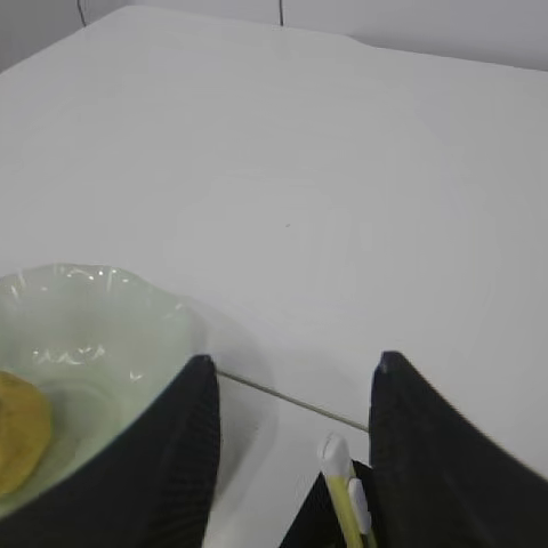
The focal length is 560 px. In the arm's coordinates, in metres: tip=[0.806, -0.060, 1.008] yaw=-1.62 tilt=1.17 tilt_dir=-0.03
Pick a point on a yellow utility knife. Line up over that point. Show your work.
Yellow utility knife: pixel (339, 492)
Spot straight below the gripper: below the picture
Error right in the picture ~ 0.015 m
Error up in the picture ~ 0.020 m
Picture right, in the arm's axes = (cos(yaw), sin(yaw)) = (cos(-1.62), sin(-1.62)) = (-0.049, -0.999)
Picture up, in the arm's axes = (-sin(yaw), cos(yaw)) = (0.999, -0.049)
Move = error right * picture right + error up * picture up = 0.015 * (-0.049, -0.999) + 0.020 * (0.999, -0.049) = (0.019, -0.016) m
Goal = tip + move = (0.806, -0.060) + (0.019, -0.016) = (0.825, -0.076) m
Length of the move = sqrt(0.019**2 + (-0.016)**2) = 0.025 m
Already lined up (within 0.02 m)? 0.025 >= 0.02, so no
